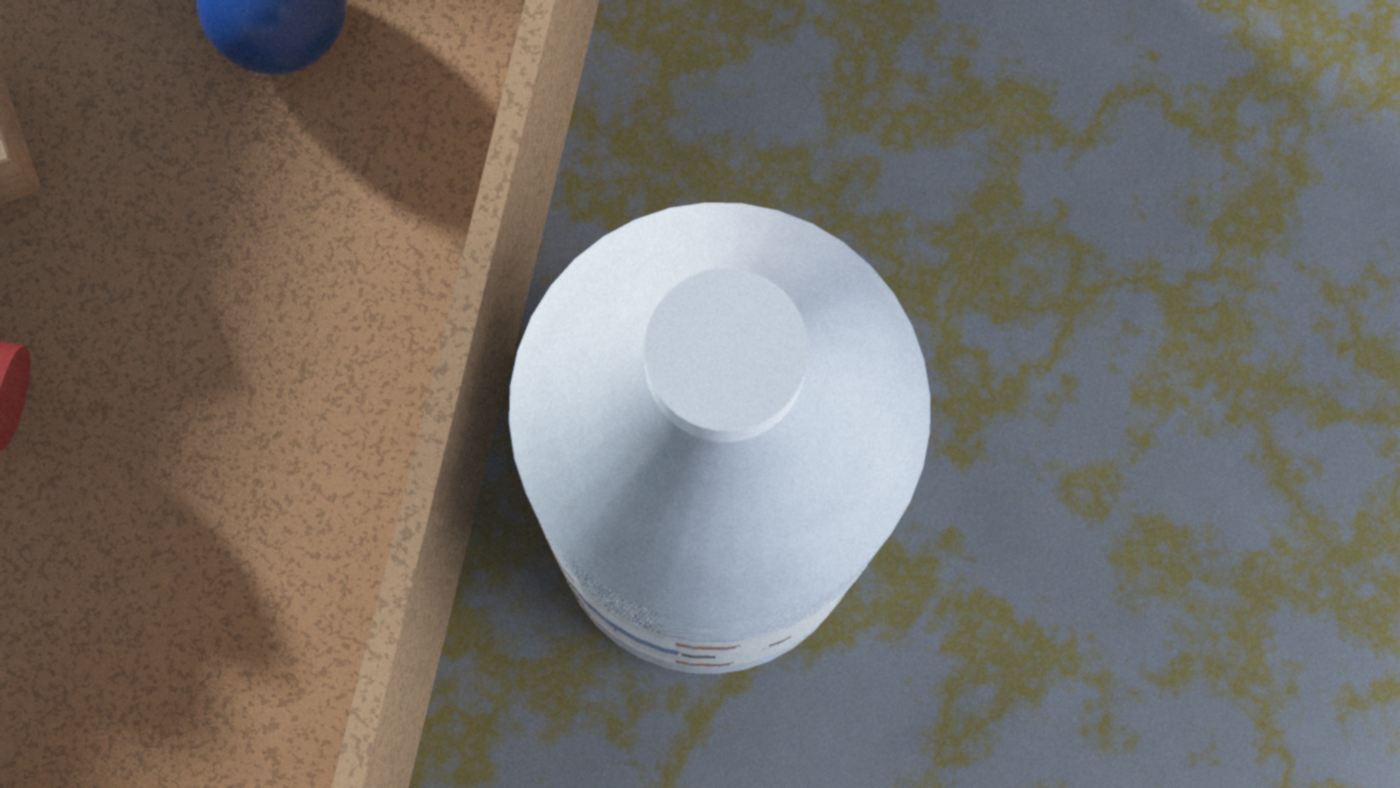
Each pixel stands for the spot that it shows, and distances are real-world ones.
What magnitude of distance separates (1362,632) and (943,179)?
0.584 ft

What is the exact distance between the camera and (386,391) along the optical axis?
837 millimetres

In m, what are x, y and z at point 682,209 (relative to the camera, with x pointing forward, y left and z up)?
(0.609, 0.004, 0.039)

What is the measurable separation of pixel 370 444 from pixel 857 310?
0.920 feet

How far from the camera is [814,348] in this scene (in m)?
0.558

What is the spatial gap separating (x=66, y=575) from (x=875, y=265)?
249mm

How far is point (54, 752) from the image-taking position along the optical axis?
2.695 feet

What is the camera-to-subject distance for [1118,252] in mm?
848

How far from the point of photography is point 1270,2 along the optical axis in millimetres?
859

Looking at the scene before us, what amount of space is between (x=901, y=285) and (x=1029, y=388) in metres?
0.048

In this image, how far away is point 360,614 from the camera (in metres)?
0.828

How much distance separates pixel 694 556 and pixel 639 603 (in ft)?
0.083

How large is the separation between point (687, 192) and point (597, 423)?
287mm

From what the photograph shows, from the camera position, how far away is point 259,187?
0.845m

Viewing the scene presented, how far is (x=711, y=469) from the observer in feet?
1.822

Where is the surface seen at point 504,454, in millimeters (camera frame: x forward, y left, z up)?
(838, 56, -17)

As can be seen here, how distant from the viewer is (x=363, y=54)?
85.1 centimetres

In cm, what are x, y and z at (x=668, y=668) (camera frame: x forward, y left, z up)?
(82.9, 0.9, -7.8)
